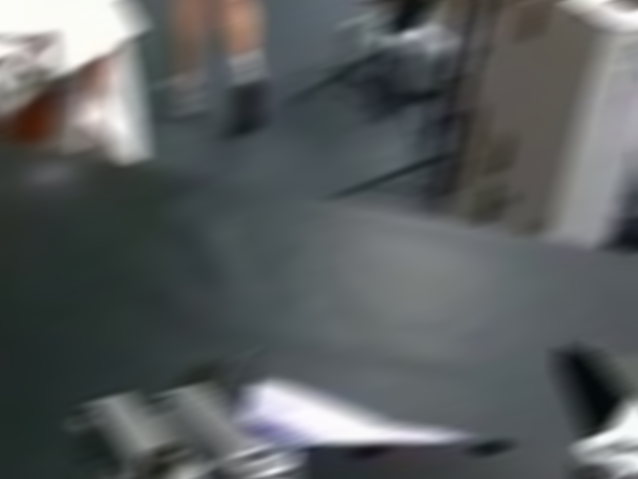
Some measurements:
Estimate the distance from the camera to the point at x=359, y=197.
269.7 centimetres
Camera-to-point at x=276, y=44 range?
418.9 centimetres
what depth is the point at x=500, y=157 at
177.1 centimetres
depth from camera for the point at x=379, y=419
44.0 centimetres
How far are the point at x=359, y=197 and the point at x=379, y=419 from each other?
227.1 centimetres
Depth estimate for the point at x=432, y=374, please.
48.3 centimetres
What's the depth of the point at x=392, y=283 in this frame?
56.5 centimetres
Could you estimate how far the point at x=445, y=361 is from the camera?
49.8 centimetres
